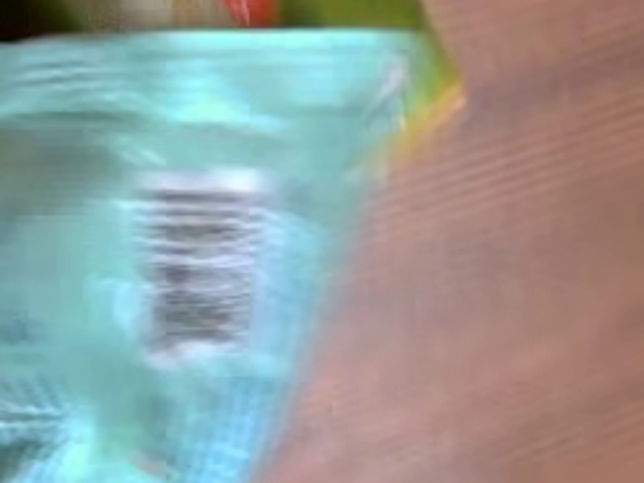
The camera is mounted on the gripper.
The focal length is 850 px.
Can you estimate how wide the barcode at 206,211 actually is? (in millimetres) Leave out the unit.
15
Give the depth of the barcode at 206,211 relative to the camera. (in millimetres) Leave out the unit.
105
